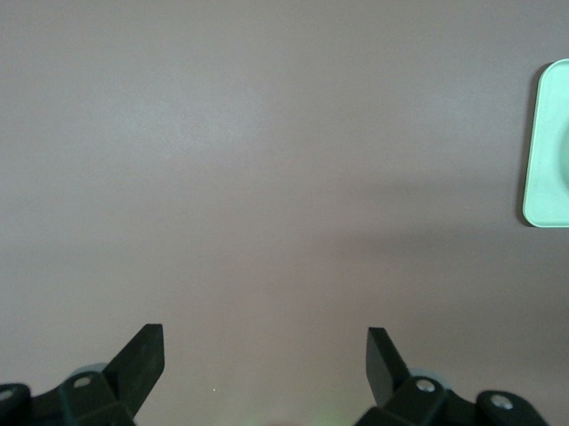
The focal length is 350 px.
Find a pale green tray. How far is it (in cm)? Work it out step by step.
Position in the image: (546, 200)
Opposite edges: (546, 69), (546, 226)
Size in pixels = 226 − 69 = 157 px
True size ≈ 25.5 cm
Distance from the camera = focal length × true size / size in pixels = 350 × 25.5 / 157 = 56.8 cm
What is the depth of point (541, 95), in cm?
54.4
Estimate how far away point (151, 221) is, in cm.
60.2
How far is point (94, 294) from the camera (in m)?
0.63
